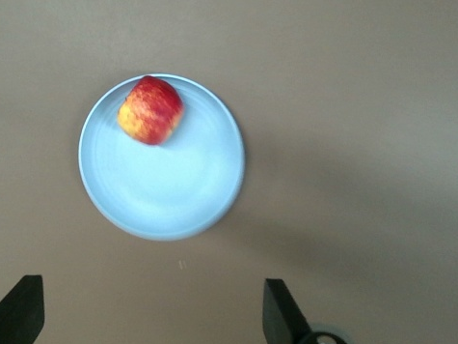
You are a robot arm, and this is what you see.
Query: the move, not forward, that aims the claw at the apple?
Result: 1.9 cm left / 8.9 cm up
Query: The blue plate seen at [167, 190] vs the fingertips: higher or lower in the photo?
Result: higher
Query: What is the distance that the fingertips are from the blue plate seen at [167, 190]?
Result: 31.1 cm
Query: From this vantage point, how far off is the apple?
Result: 39.3 cm
